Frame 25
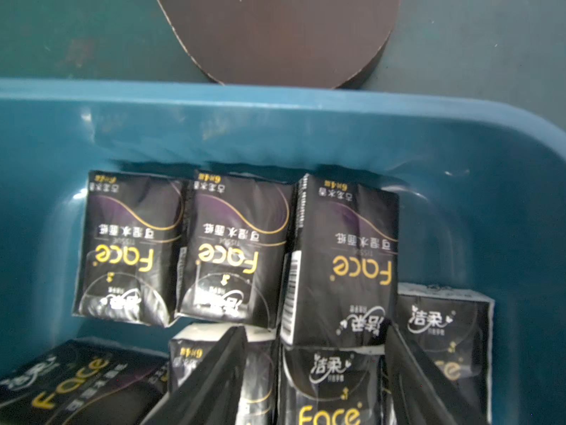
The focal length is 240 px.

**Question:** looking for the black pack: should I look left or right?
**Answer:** left

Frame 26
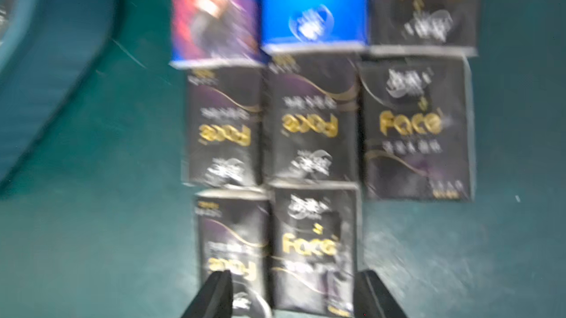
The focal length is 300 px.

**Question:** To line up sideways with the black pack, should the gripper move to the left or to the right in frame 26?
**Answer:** right

